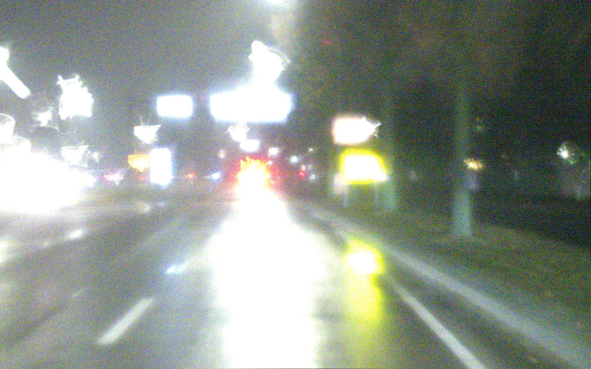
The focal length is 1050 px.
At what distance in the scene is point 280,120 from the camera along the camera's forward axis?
73.9 meters

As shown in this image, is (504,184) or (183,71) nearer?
(504,184)

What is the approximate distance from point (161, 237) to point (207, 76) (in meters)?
11.6

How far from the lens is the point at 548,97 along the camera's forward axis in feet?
154

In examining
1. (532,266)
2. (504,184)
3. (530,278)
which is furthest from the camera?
(504,184)

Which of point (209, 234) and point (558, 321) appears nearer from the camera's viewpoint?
point (558, 321)

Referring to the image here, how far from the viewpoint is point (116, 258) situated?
56.1ft

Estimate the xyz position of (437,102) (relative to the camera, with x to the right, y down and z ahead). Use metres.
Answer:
(4.59, -2.48, 33.56)

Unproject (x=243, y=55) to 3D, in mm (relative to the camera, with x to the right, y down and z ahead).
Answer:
(-3484, -8689, 73514)

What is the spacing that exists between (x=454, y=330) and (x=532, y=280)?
3564 millimetres

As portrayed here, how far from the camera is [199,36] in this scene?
73.2 metres

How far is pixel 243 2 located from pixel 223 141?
969 centimetres

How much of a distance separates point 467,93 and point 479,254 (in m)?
3.42

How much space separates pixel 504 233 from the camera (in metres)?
21.8

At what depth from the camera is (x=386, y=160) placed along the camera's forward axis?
33.7 m

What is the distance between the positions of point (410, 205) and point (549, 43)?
54.4ft

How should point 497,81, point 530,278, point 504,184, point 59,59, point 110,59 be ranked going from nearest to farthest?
1. point 530,278
2. point 497,81
3. point 59,59
4. point 504,184
5. point 110,59

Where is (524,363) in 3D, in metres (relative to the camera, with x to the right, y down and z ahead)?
(1.86, 1.46, 8.48)

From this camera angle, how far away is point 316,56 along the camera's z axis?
73515mm

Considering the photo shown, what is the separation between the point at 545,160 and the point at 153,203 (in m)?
27.8

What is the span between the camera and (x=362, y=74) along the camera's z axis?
3366 centimetres

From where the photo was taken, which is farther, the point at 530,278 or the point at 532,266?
the point at 532,266

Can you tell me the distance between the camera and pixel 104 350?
8.83m
